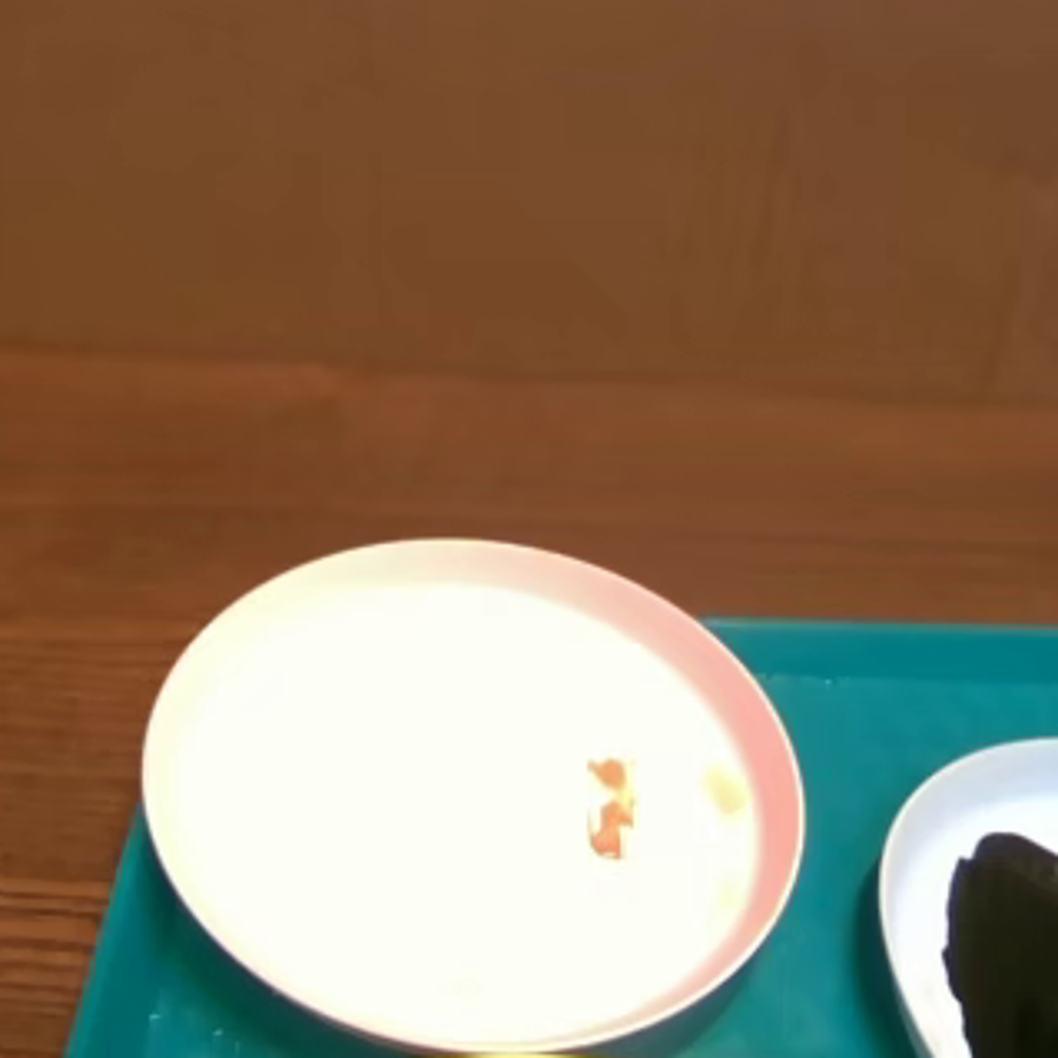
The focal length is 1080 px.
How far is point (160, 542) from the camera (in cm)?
44.8
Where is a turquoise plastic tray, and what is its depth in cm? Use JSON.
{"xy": [897, 694], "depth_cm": 38.5}
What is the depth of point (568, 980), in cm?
27.2
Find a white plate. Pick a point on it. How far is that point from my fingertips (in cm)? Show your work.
Where the fingertips would meet: at (422, 882), depth ≈ 9.5 cm
White plate: at (402, 698), depth ≈ 35.2 cm
Forward = object depth - fingertip depth = 35.2 - 9.5 = 25.7 cm
Right of the fingertips ≈ -0.9 cm
Down from the fingertips ≈ 3.0 cm
Distance = √(forward² + right² + down²) = √(25.7² + (-0.9)² + 3.0²) = 25.9 cm
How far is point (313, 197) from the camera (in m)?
0.577
